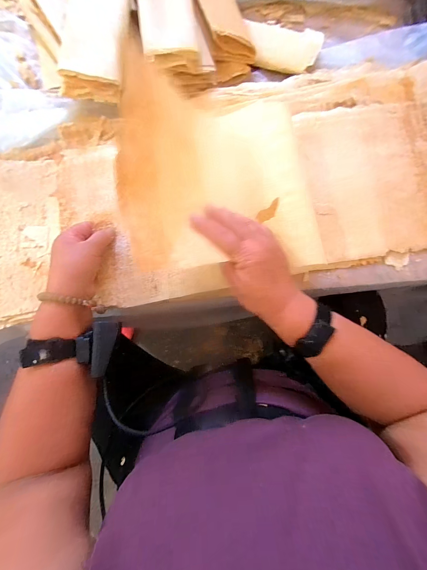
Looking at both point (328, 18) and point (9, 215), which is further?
point (328, 18)

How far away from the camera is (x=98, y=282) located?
35.0cm

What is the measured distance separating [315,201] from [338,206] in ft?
0.136

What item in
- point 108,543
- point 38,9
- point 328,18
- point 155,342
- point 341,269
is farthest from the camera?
point 155,342

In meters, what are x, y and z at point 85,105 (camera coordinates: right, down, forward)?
(-0.233, -0.326, 0.434)

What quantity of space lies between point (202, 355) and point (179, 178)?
2.250 feet

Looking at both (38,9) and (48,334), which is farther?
(38,9)

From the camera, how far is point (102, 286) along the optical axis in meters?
0.351

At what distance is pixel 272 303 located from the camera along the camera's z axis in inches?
11.29

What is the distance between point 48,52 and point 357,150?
2.132ft

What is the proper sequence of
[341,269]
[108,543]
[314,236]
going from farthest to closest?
[341,269] > [314,236] > [108,543]

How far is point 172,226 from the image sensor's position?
27.6 centimetres

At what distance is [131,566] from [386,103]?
72.3cm

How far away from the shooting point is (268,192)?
1.135 feet

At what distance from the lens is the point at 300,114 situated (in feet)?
1.420

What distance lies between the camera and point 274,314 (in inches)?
11.41

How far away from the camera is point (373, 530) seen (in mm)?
174

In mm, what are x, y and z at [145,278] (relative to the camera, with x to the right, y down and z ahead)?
(-106, -10, 369)

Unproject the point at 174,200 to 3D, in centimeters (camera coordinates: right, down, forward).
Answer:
(-4.8, -10.2, 28.8)

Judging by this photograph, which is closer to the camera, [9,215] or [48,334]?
[48,334]

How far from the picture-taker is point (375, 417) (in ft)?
0.909

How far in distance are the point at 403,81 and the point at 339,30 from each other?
24.9cm

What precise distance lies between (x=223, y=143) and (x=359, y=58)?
423 millimetres
